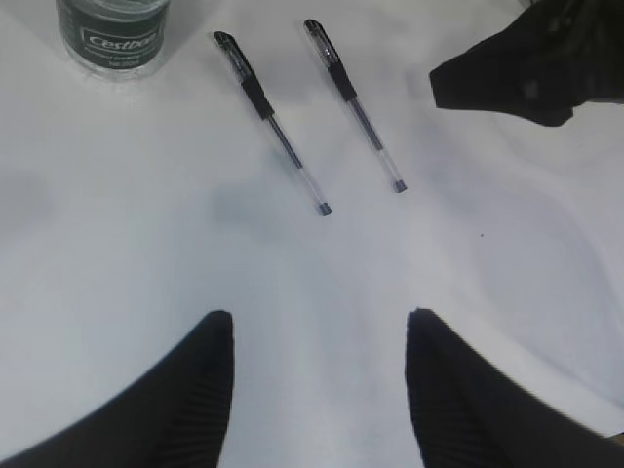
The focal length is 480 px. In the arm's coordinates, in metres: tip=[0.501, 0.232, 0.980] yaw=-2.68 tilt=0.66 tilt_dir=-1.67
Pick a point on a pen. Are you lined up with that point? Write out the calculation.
Pen: pixel (244, 70)
Spot straight below the gripper: (194, 319)
Gap right in the image ~ 0.025 m
Gap up in the image ~ 0.174 m
Image right, in the arm's axes = (cos(yaw), sin(yaw)) = (cos(-2.68), sin(-2.68)) = (-0.895, -0.445)
Image up, in the arm's axes = (-sin(yaw), cos(yaw)) = (0.445, -0.895)
Move = gap right * image right + gap up * image up = 0.025 * (-0.895, -0.445) + 0.174 * (0.445, -0.895) = (0.055, -0.167) m
Goal = tip + move = (0.501, 0.232) + (0.055, -0.167) = (0.556, 0.065) m
Distance to move = sqrt(0.055**2 + (-0.167)**2) = 0.176 m
Lined up (within 0.02 m)? 0.176 >= 0.02, so no
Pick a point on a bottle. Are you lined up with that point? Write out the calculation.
Bottle: pixel (113, 36)
Spot straight below the gripper: (194, 319)
Gap right in the image ~ -0.059 m
Gap up in the image ~ 0.148 m
Image right, in the arm's axes = (cos(yaw), sin(yaw)) = (cos(-2.68), sin(-2.68)) = (-0.895, -0.445)
Image up, in the arm's axes = (-sin(yaw), cos(yaw)) = (0.445, -0.895)
Move = gap right * image right + gap up * image up = -0.059 * (-0.895, -0.445) + 0.148 * (0.445, -0.895) = (0.119, -0.106) m
Goal = tip + move = (0.501, 0.232) + (0.119, -0.106) = (0.620, 0.126) m
Distance to move = sqrt(0.119**2 + (-0.106)**2) = 0.159 m
Lined up (within 0.02 m)? 0.159 >= 0.02, so no
